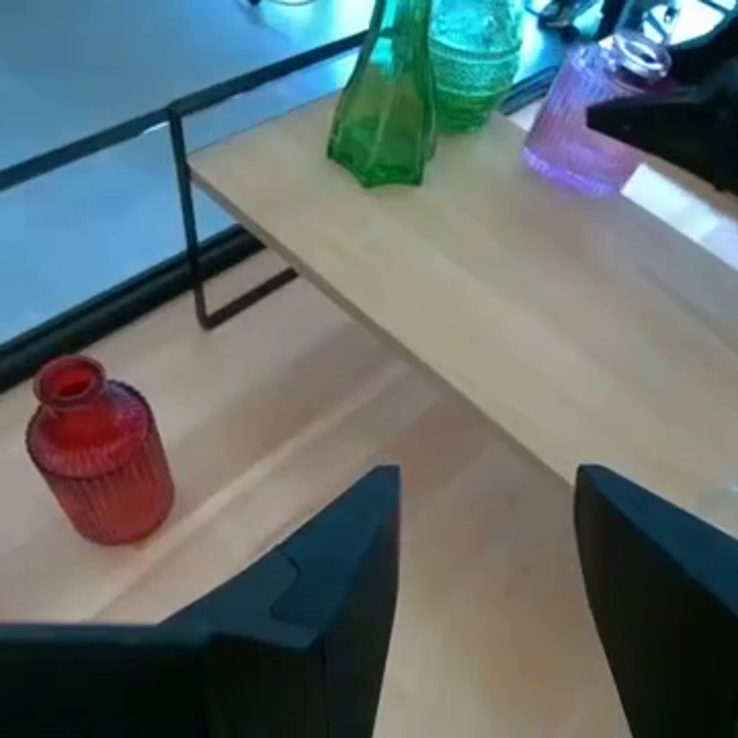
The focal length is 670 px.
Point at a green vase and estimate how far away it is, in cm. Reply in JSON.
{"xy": [384, 124], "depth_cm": 36.2}
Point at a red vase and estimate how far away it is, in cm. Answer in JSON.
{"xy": [93, 431], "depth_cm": 30.9}
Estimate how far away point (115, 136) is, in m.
1.840
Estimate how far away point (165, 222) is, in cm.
168.1
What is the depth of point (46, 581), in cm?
36.2
